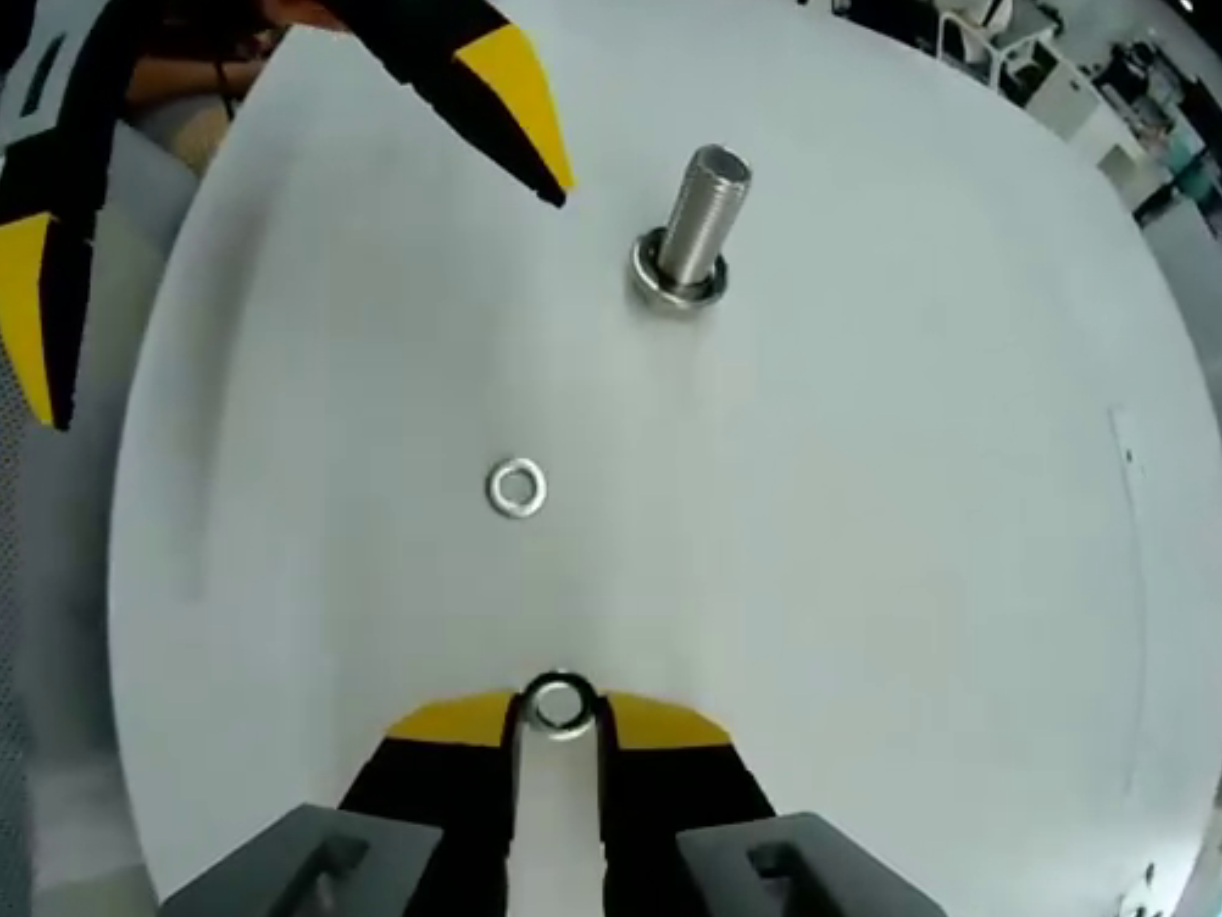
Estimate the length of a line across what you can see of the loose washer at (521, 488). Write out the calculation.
Real size ≈ 1.9 cm
Edge pixels: (486, 488), (547, 488)
Size in pixels = 547 - 486 = 61 px
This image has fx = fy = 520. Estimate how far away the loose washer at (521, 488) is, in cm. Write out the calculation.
Depth = focal length · real size / size in pixels = 520 · 1.9 / 61 = 16.2 cm
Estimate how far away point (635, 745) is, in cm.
8.2
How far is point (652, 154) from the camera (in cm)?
21.1
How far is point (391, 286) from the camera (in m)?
0.19
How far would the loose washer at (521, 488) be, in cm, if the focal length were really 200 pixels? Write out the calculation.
Depth = focal length · real size / size in pixels = 200 · 1.9 / 61 = 6.2 cm
